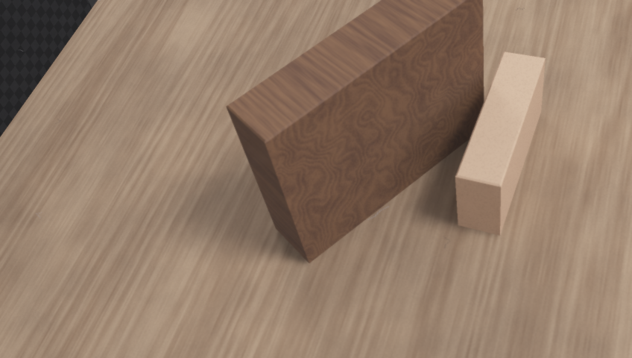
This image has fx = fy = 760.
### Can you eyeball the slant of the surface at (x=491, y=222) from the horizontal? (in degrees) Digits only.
90

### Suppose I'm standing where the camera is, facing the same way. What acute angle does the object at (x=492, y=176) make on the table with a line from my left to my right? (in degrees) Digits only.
67

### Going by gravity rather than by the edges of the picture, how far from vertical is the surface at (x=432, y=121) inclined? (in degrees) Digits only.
0

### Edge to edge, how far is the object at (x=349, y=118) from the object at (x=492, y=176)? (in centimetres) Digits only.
0.5

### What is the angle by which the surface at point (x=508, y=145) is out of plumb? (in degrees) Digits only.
89

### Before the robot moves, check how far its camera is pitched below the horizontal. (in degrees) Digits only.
52

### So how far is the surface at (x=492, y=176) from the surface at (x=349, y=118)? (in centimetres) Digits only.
7.5

